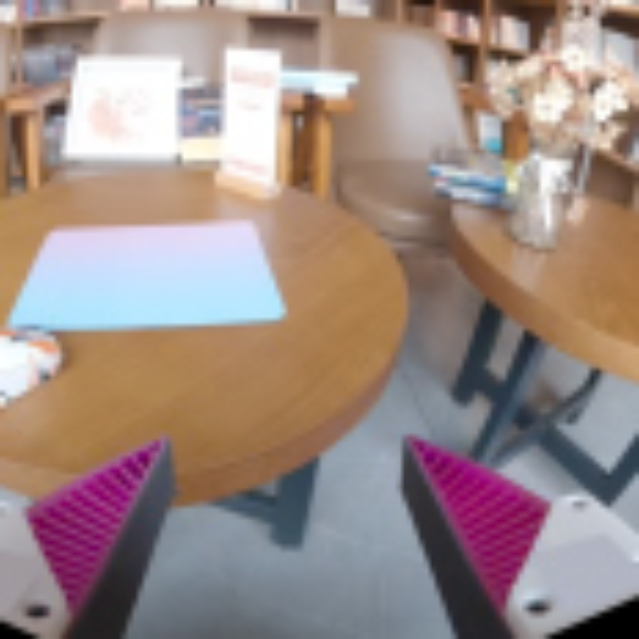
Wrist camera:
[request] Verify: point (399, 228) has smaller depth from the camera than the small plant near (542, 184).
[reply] no
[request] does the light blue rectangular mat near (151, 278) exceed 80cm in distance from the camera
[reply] no
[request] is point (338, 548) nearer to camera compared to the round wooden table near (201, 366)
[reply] no
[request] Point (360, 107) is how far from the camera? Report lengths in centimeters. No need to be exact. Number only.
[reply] 124
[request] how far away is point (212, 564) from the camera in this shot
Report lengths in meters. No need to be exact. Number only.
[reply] 0.73
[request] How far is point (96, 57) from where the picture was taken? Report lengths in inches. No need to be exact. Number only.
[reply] 39
